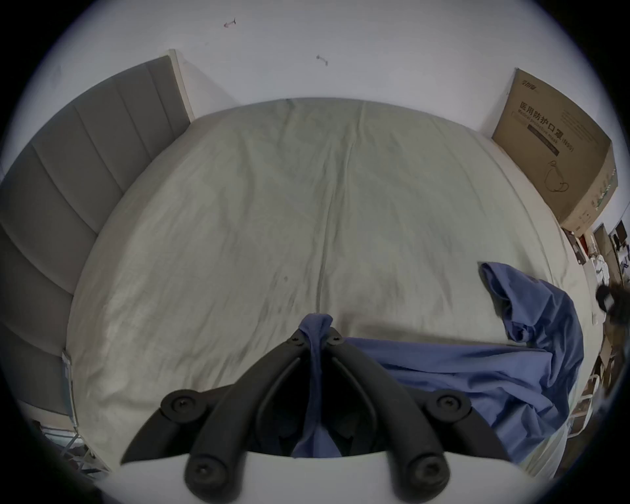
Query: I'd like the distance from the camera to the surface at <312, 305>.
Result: 17.5 cm.
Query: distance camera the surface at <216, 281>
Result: 18.8 cm.
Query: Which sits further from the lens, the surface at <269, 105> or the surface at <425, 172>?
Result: The surface at <269, 105>.
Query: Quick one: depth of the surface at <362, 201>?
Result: 24.6 cm.
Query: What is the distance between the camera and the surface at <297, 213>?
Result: 23.5 cm.
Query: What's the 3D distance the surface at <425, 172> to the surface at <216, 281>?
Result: 38.0 cm.
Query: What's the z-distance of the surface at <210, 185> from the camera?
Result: 27.8 cm.
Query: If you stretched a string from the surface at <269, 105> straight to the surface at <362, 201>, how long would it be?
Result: 58.7 cm.
